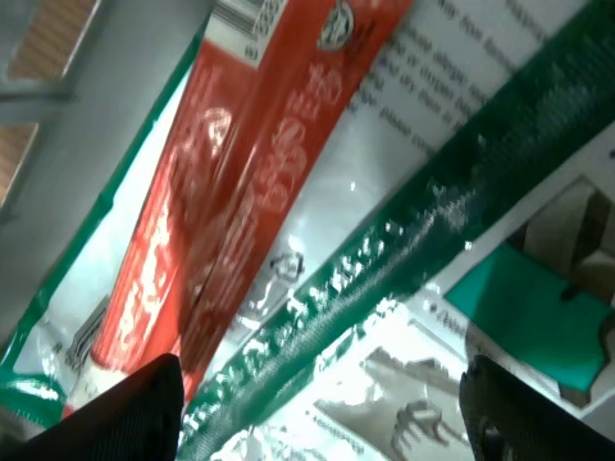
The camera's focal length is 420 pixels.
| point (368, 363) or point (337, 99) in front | point (337, 99) |
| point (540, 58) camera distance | 7.4 centimetres |
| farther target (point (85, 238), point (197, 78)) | point (85, 238) |
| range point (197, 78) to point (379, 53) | 3.4 centimetres |
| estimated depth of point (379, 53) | 7.8 centimetres |
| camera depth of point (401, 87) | 8.0 centimetres |
